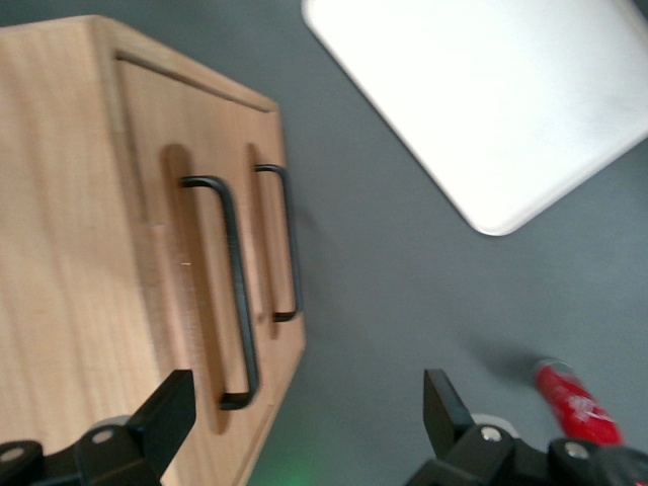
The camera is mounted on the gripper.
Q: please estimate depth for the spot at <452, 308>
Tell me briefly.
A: Relative to the camera, the spot at <452, 308> sits at a depth of 53.5 centimetres.
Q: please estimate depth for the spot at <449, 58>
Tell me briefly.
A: The spot at <449, 58> has a depth from the camera of 46.4 centimetres.
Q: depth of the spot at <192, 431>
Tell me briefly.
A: The spot at <192, 431> is at a depth of 24.8 centimetres.
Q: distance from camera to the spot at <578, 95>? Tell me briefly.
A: The estimated depth of the spot at <578, 95> from the camera is 45.4 centimetres.
